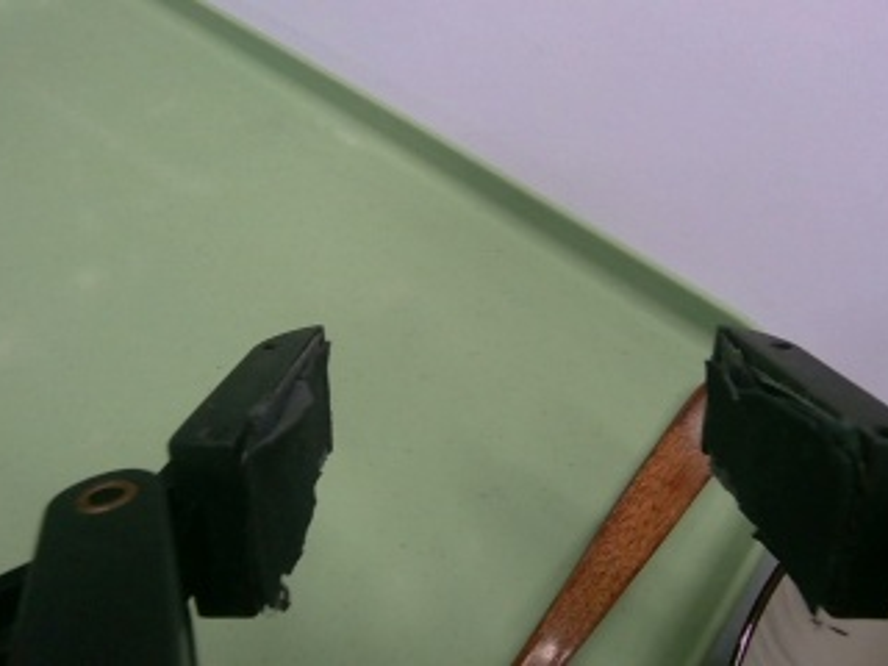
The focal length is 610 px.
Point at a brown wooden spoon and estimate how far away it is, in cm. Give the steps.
Pixel: (670, 478)
Edges: (605, 522), (650, 554)
Span in pixels = √((650 − 605)² + (554 − 522)²) = 55 px
True span ≈ 1.3 cm
Distance = focal length × true span ÷ span in pixels = 610 × 1.3 ÷ 55 = 14.4 cm
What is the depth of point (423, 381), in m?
0.174
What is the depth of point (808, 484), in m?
0.074
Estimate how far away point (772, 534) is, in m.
0.081
